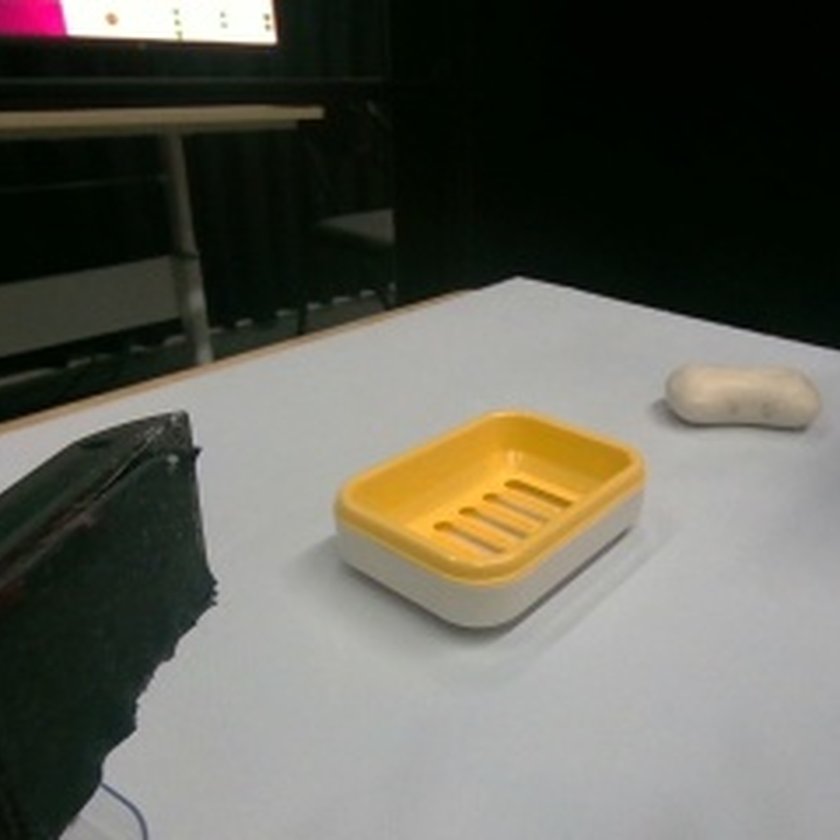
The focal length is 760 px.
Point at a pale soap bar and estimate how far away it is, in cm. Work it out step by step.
Pixel: (743, 393)
Edges: (666, 393), (820, 400)
Apparent span = sqrt((820 - 666)**2 + (400 - 393)**2) = 154 px
True span ~ 9.4 cm
Distance from the camera = focal length * true span / apparent span = 760 * 9.4 / 154 = 46.4 cm
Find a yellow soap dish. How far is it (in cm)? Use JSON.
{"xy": [491, 516], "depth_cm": 35.7}
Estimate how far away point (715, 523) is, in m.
0.377
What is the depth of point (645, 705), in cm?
26.6
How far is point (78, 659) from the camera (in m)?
0.071
